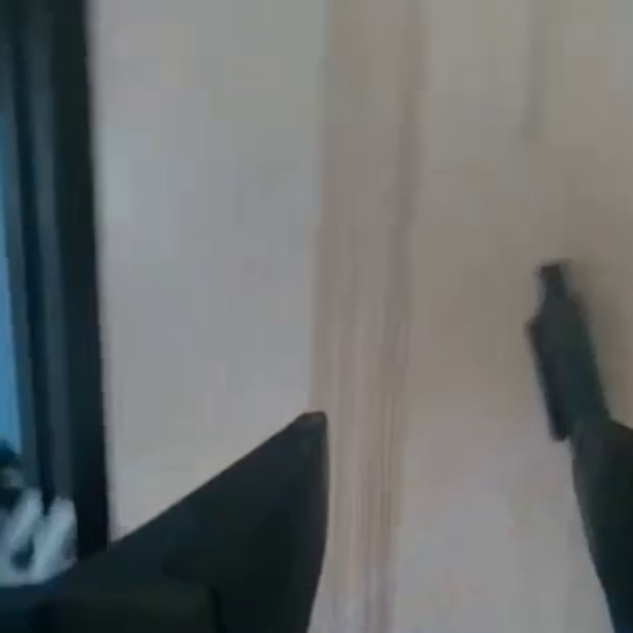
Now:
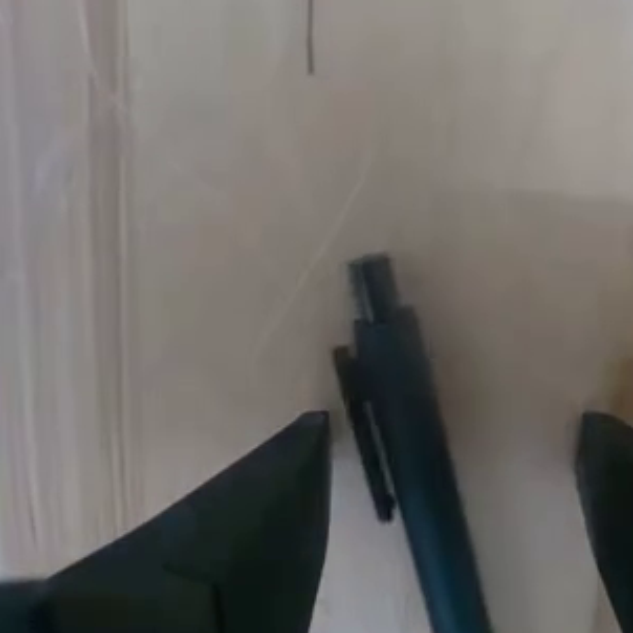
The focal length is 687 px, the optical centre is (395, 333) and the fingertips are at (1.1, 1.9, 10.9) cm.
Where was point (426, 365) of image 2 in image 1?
[593, 333]
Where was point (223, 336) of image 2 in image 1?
[463, 315]
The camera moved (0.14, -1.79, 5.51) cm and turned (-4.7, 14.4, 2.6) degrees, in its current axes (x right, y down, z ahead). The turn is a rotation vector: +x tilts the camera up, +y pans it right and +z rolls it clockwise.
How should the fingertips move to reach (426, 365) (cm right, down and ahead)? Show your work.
Same point in image 1: (593, 333)
Lens distortion: small
With the camera's turn undone = (593, 333) rotated by (4.7, -14.4, -2.6) degrees = (414, 273)
Disparity in y = 273 - 365 = -92 px
Pixels from centre = 273 - 333 = -60 px
Depth = (focal length * move down - pixels from centre * move ahead) / disparity = (687 * (-1.79) - (-60) * 5.51) / (-92) = (-1229.73 - (-330.6)) / (-92) = -899.13 / (-92) = 9.8 cm
Right of the camera = (x - centre x) * depth / focal length = (426 - 395) * 9.8 / 687 = 0.4 cm
Down from the camera = (y - centre y) * depth / focal length = (365 - 333) * 9.8 / 687 = 0.5 cm
From the fingertips = (right, down, depth) - fingertips = (0.4, 0.5, 9.8) - (1.1, 1.9, 10.9) = (-0.7, -1.4, -1.1) cm
Would the fingertips close on that exact spot? maybe
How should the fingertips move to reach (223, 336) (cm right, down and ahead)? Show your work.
Same point in image 1: (463, 315)
Lens distortion: small
With the camera's turn undone = (463, 315) rotated by (4.7, -14.4, -2.6) degrees = (287, 259)
Disparity in y = 259 - 336 = -77 px
Pixels from centre = 259 - 333 = -74 px
Depth = (focal length * move down - pixels from centre * move ahead) / disparity = (687 * (-1.79) - (-74) * 5.51) / (-77) = (-1229.73 - (-407.74)) / (-77) = -821.99 / (-77) = 10.7 cm
Right of the camera = (x - centre x) * depth / focal length = (223 - 395) * 10.7 / 687 = -2.7 cm
Down from the camera = (y - centre y) * depth / focal length = (336 - 333) * 10.7 / 687 = 0.0 cm
From the fingertips = (right, down, depth) - fingertips = (-2.7, 0.0, 10.7) - (1.1, 1.9, 10.9) = (-3.8, -1.9, -0.2) cm
Would the fingertips close on that exact spot? maybe
